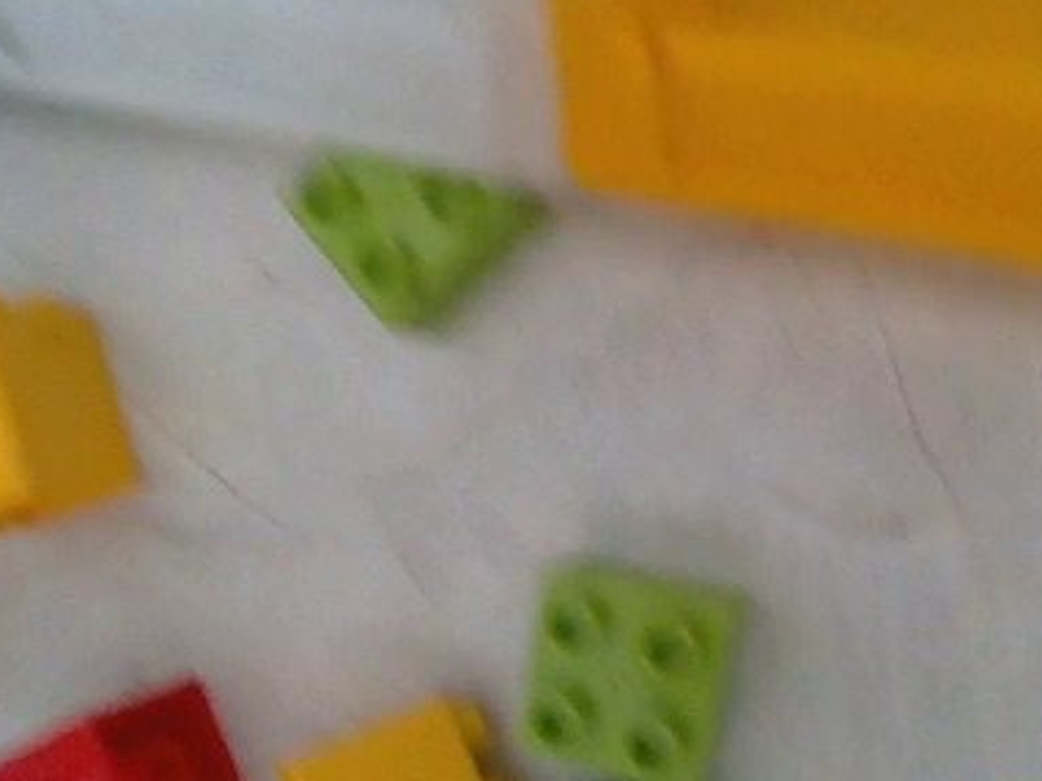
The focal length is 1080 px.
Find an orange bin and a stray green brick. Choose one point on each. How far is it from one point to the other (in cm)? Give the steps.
Orange bin: at (933, 20), depth ≈ 17.1 cm
Stray green brick: at (634, 650), depth ≈ 17.0 cm
Gap in the image plane ≈ 11.1 cm
Depth gap = 17.1 - 17.0 = 0.1 cm
Total distance = √(gap in the image plane² + depth gap²) = √(11.1² + 0.1²) = 11.1 cm
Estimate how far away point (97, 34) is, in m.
0.177
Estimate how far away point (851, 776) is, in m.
0.183
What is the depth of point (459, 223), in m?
0.178
